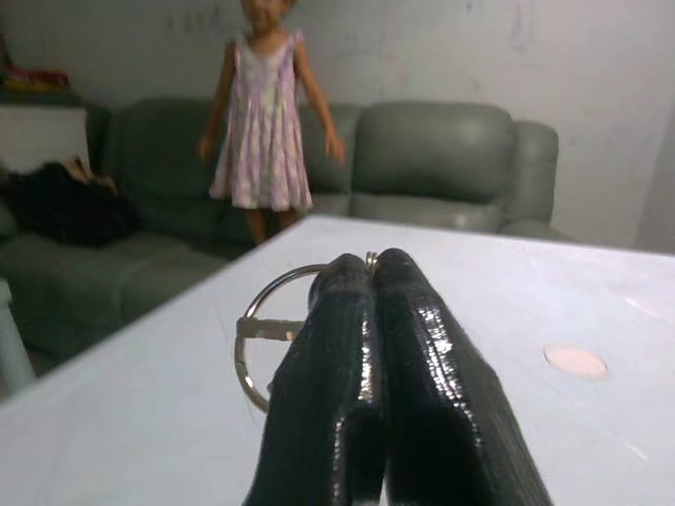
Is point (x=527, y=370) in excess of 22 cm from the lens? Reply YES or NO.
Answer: YES
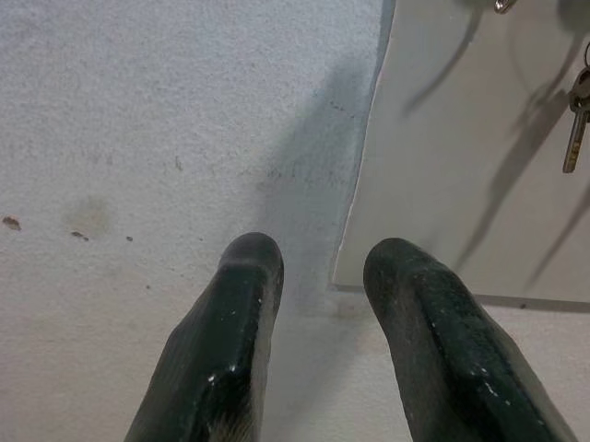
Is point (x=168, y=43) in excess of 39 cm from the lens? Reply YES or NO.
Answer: NO
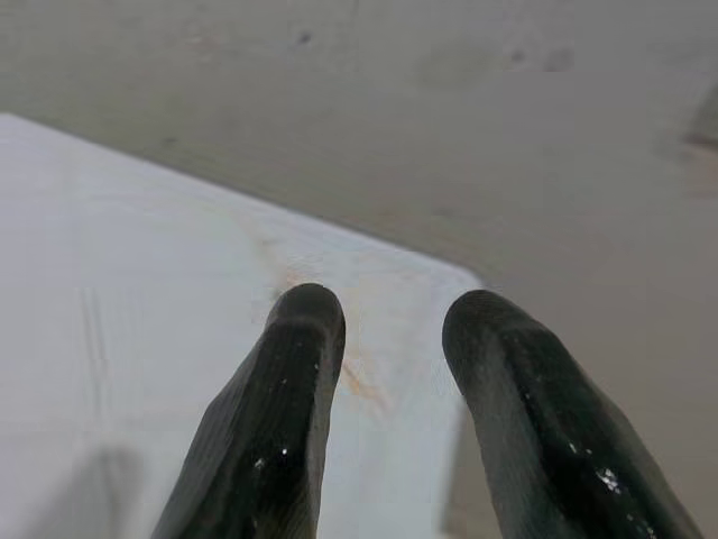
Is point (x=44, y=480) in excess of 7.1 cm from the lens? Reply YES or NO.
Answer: YES
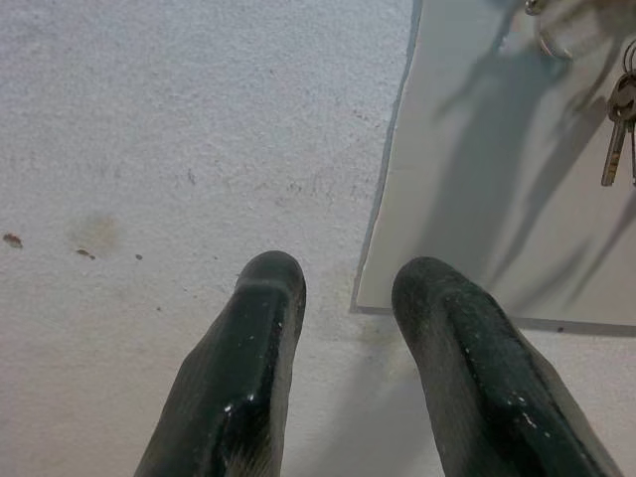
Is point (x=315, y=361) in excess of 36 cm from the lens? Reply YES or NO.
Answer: NO
